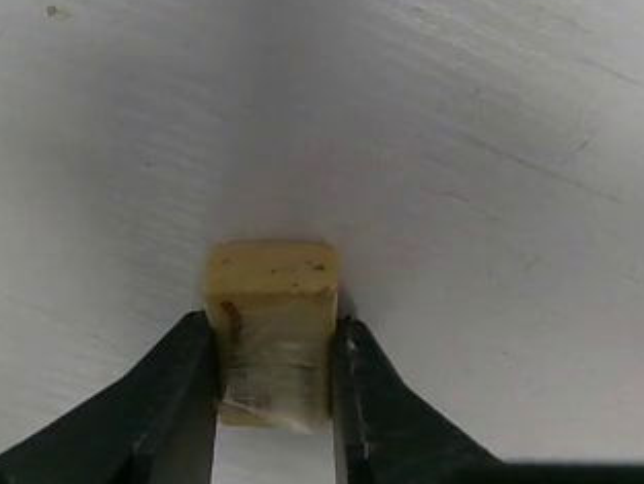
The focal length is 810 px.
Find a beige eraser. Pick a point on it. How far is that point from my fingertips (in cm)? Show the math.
Where the fingertips would meet: pixel (276, 335), depth ~ 14.9 cm
Beige eraser: pixel (272, 283), depth ~ 13.5 cm
Forward = object depth - fingertip depth = 13.5 - 14.9 = -1.4 cm
Right of the fingertips ~ 0.0 cm
Down from the fingertips ~ -1.0 cm
Distance = sqrt(forward**2 + right**2 + down**2) = sqrt((-1.4)**2 + 0.0**2 + (-1.0)**2) = 1.7 cm
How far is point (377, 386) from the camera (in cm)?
10.6
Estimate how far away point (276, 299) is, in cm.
13.5
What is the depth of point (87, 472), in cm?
7.7
